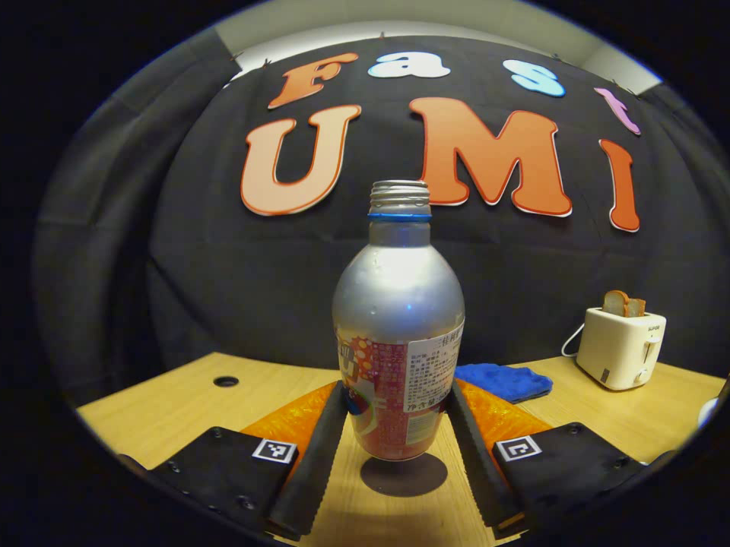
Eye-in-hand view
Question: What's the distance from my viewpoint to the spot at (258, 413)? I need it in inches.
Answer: 11.3

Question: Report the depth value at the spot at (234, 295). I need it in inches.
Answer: 19.4

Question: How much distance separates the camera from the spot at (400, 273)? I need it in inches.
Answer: 3.6

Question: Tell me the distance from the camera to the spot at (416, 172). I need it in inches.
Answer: 16.7

